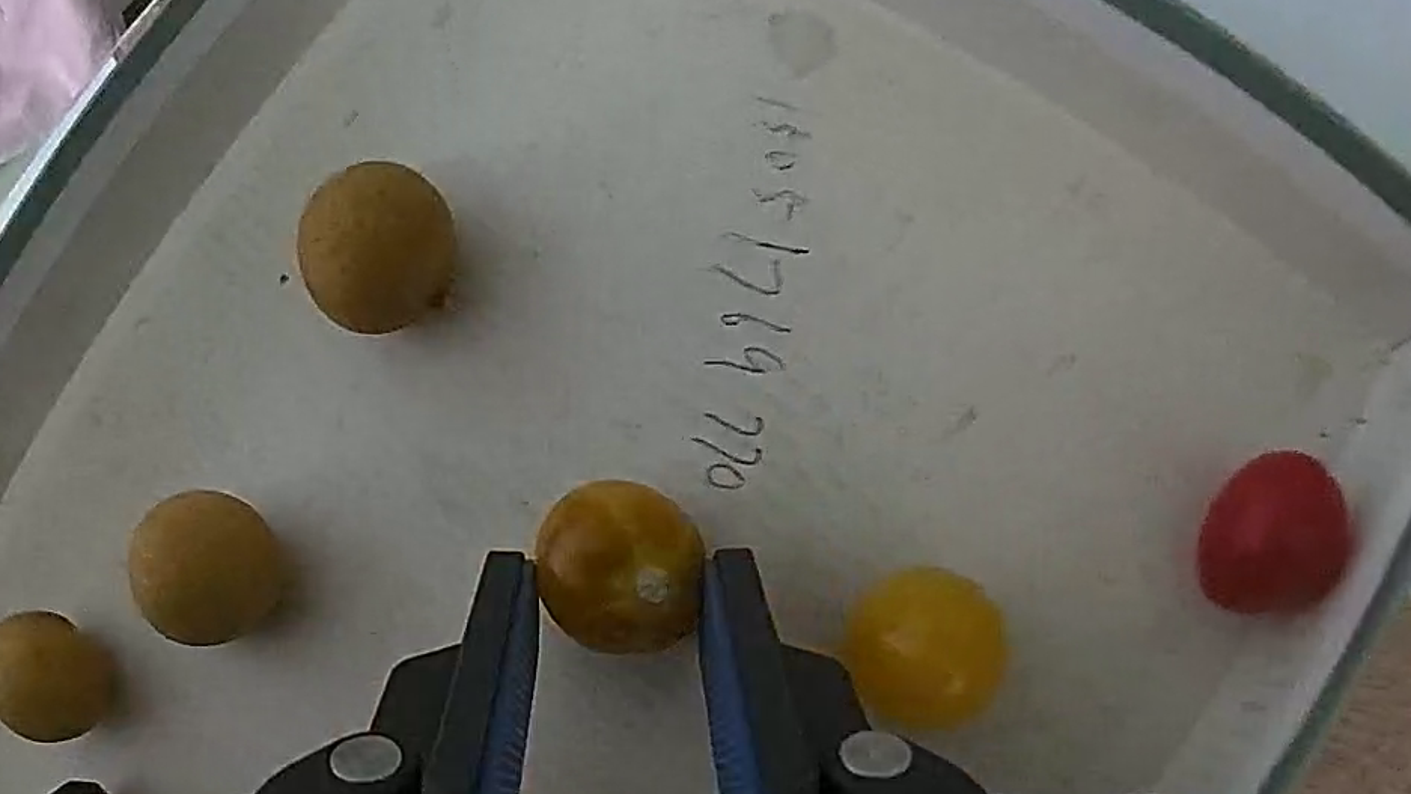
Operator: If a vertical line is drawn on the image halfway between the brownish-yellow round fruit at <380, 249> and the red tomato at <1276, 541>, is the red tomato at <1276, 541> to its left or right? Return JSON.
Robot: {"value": "right"}
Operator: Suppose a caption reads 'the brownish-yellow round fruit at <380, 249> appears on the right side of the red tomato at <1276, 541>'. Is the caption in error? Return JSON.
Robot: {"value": "yes"}
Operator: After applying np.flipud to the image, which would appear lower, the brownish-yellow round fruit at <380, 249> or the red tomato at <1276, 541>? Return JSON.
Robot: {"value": "the brownish-yellow round fruit"}
